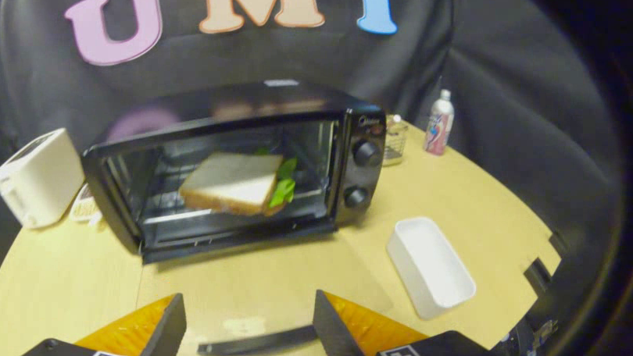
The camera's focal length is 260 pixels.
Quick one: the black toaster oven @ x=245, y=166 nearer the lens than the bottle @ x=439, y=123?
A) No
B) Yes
B) Yes
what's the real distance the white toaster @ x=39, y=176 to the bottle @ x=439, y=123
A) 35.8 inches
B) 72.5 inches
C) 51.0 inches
A) 35.8 inches
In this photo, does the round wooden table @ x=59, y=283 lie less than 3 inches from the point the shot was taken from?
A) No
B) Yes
A) No
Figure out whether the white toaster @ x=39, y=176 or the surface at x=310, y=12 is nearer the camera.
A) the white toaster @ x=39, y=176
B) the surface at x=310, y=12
A) the white toaster @ x=39, y=176
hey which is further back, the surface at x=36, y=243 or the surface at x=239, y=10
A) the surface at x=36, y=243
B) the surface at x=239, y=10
B) the surface at x=239, y=10
